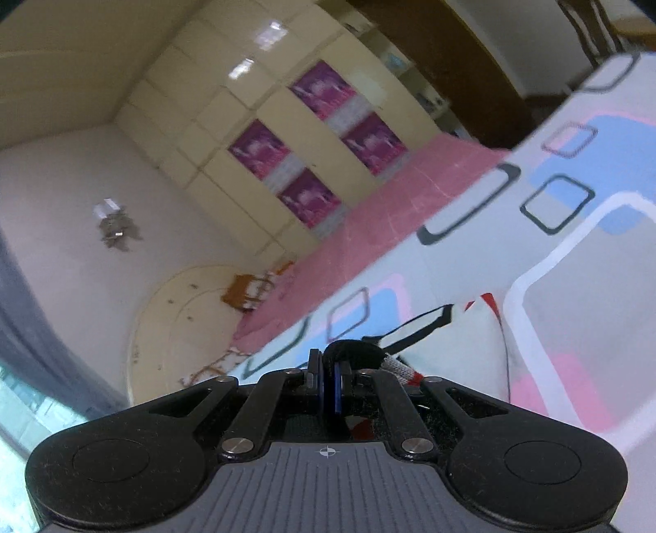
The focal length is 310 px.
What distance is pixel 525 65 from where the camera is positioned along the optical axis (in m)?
1.945

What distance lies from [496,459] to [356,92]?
9.071ft

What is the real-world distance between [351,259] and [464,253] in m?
1.093

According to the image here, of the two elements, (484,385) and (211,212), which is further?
(211,212)

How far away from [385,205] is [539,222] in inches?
55.07

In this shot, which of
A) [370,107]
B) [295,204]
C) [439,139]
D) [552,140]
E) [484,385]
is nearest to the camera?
[484,385]

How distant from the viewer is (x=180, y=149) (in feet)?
8.056

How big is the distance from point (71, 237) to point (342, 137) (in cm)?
223.1

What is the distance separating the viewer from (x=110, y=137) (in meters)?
2.139

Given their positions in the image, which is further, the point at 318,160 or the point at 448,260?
the point at 318,160

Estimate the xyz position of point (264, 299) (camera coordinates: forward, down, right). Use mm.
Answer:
(2229, 94, -473)

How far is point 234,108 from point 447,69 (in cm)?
212.6

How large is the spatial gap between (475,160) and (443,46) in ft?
6.989

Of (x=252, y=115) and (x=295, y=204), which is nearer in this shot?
(x=252, y=115)

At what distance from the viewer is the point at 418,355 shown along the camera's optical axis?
0.409m

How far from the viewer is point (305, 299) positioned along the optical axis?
172.3cm

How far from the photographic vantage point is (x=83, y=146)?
1792mm

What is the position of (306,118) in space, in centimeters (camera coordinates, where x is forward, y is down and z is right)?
(235.8, -144.4, -19.6)

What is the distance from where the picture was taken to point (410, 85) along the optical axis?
2.462 meters

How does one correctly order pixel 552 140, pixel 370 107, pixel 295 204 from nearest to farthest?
pixel 552 140 → pixel 370 107 → pixel 295 204

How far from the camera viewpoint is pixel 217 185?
2.642 m

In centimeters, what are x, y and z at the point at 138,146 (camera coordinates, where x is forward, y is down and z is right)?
(240.7, -139.8, -190.6)

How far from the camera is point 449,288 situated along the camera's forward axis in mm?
469
